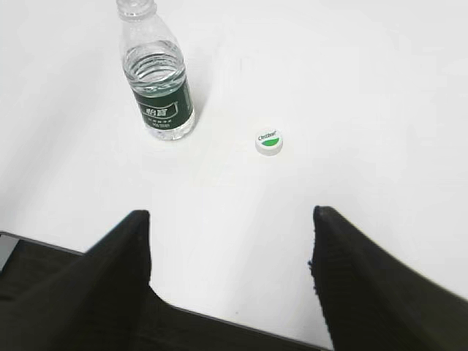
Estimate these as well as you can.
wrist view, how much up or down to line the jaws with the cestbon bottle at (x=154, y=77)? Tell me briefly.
Should be 0.2 inches up.

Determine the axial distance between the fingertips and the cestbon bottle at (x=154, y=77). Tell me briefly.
9.6 inches or so.

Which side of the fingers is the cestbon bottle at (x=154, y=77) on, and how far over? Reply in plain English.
2.7 inches left to line up with the cestbon bottle at (x=154, y=77).

